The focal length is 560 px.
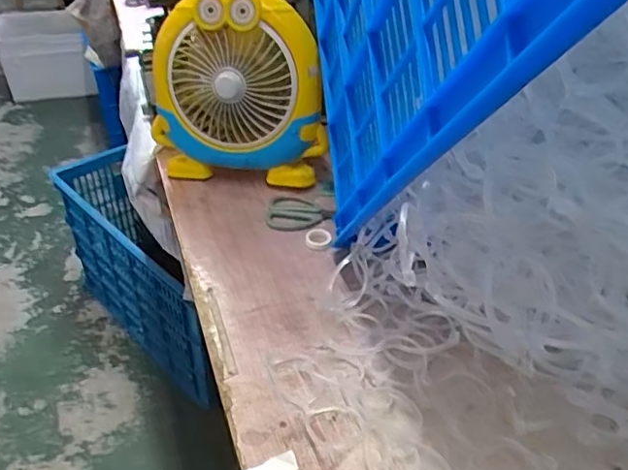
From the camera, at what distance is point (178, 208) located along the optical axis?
0.849 meters

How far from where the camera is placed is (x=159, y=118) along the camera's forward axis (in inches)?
33.43

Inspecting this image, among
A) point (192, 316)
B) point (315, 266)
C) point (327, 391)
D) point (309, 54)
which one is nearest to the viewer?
point (327, 391)

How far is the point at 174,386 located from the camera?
1.396 metres

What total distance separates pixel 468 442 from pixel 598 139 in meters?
0.286

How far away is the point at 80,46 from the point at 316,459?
2.639m

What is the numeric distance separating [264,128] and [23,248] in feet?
4.617

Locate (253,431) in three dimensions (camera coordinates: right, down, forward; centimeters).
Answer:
(-5.8, 18.8, 52.7)

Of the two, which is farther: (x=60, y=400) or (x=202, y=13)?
(x=60, y=400)

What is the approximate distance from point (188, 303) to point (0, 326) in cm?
81.5

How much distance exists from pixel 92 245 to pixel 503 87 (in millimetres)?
1417

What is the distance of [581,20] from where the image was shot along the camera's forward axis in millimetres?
222

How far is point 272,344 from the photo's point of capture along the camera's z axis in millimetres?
619

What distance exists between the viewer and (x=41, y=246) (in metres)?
1.916

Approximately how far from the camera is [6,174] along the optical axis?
225.3cm

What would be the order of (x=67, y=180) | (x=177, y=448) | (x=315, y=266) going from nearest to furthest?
1. (x=315, y=266)
2. (x=177, y=448)
3. (x=67, y=180)

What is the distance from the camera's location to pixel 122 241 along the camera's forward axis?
1.351 metres

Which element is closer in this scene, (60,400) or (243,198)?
(243,198)

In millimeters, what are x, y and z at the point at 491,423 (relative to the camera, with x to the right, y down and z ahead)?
(165, 176, 522)

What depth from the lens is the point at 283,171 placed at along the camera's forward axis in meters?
0.863

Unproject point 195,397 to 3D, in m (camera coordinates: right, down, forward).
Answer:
(-0.293, 0.404, 1.361)

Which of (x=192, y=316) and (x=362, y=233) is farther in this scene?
(x=192, y=316)

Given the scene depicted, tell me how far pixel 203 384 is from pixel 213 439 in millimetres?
138
